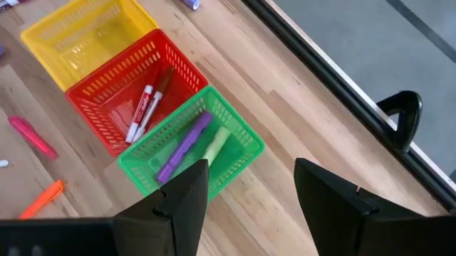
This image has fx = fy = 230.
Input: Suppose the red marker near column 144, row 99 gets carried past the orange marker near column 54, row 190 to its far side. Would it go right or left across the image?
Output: Left
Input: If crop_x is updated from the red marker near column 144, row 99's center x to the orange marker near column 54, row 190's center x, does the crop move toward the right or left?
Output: Left
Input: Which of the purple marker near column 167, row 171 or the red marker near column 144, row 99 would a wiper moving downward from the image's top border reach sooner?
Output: The red marker
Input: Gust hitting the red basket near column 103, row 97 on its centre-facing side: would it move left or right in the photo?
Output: Left
